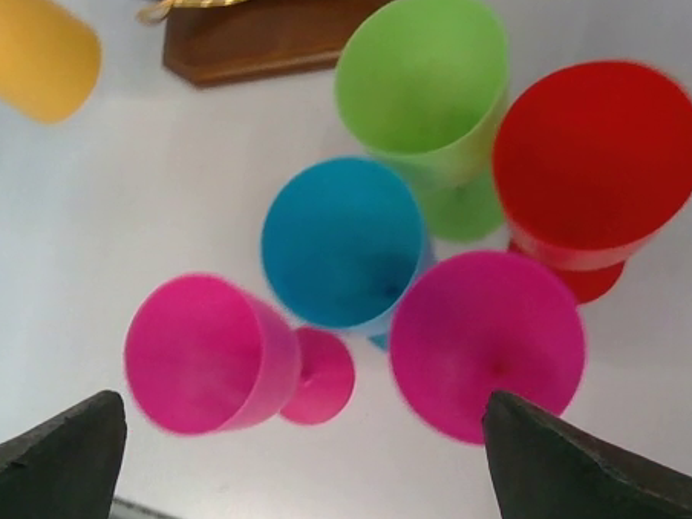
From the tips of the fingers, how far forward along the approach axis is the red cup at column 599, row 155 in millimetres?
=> 142 mm
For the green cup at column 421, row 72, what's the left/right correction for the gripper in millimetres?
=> 64 mm to the right
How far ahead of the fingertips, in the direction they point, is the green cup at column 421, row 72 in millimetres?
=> 229 mm
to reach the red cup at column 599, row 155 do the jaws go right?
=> yes
